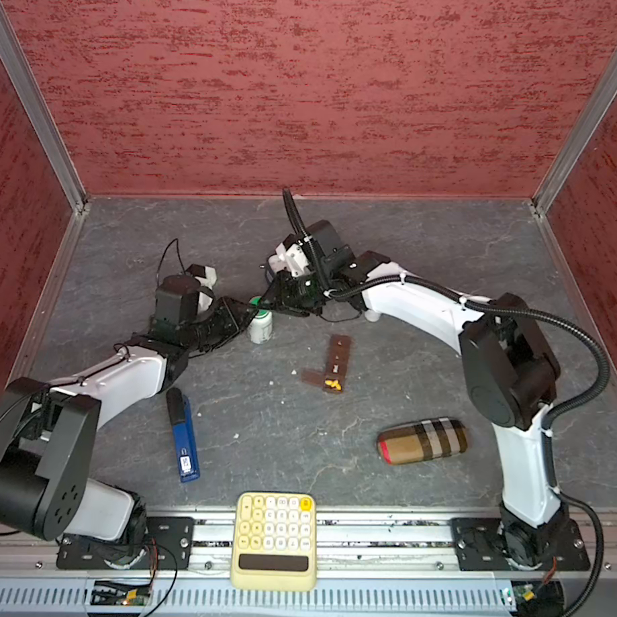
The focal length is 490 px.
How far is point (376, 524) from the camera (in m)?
0.792
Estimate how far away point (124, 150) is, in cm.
116.3
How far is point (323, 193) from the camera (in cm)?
126.7
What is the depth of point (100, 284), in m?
1.080
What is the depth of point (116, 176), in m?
1.226
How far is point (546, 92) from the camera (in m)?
1.032
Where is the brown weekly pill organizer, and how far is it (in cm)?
(332, 379), 92.6 cm
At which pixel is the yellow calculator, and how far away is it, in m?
(274, 538), 0.743 m
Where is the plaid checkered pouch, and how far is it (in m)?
(413, 442), 0.831 m
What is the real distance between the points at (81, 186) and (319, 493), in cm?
92.8
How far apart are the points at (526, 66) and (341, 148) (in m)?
0.414
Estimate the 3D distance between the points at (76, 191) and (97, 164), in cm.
10.5
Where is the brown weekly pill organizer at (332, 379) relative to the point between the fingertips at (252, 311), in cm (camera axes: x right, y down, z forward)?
15.3, 13.1, 1.4
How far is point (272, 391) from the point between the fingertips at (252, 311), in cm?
15.9
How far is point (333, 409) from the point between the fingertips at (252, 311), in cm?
23.6
